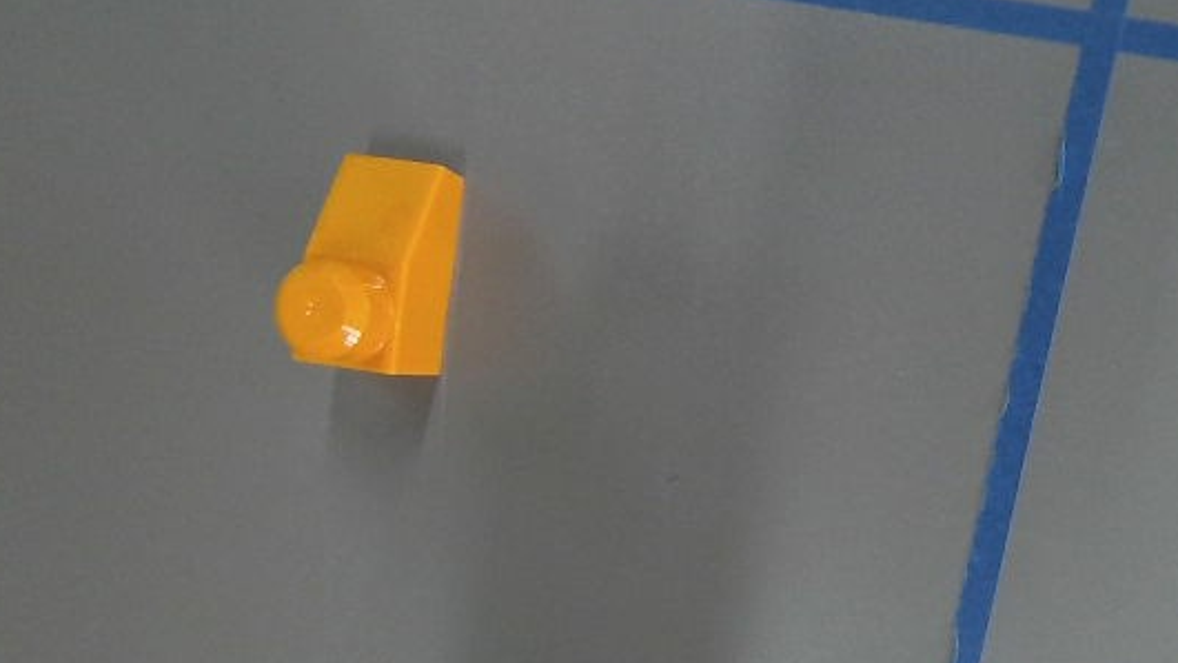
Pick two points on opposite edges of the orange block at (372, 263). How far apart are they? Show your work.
Actual size ≈ 4.5 cm
Opposite edges: (304, 255), (454, 274)
Size in pixels = √((454 − 304)² + (274 − 255)²) = 151 px
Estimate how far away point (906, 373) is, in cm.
30.9
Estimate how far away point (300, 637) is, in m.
0.337
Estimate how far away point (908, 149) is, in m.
0.305
